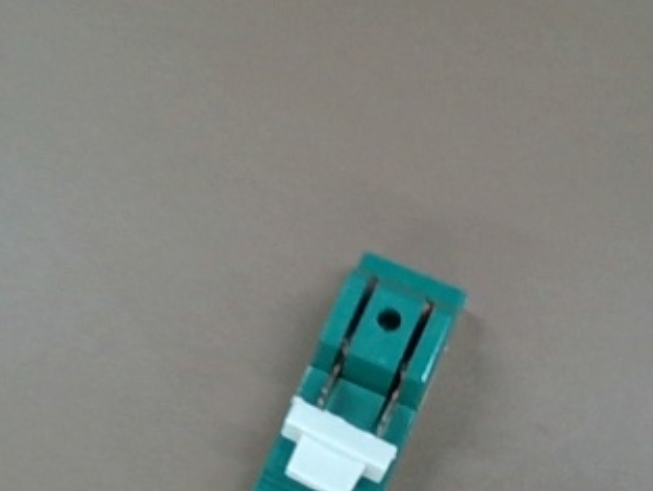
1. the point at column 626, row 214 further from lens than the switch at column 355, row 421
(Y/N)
Y.
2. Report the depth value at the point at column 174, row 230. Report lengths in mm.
~351 millimetres.
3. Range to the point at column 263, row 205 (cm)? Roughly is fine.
~35 centimetres.
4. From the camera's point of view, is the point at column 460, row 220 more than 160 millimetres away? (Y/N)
Y.
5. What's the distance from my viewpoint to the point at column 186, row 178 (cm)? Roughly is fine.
~36 centimetres.
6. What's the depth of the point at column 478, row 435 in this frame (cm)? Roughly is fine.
~31 centimetres.
